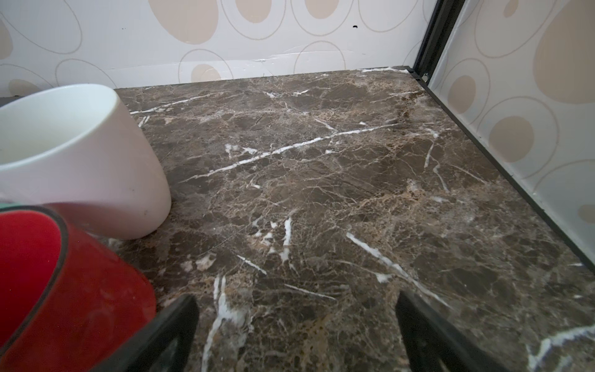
gripper-frame offset to the red mug at (x=49, y=289) (cm)? Digits only. Count right and down and forward as positive.
-10.0, -1.6, -0.6
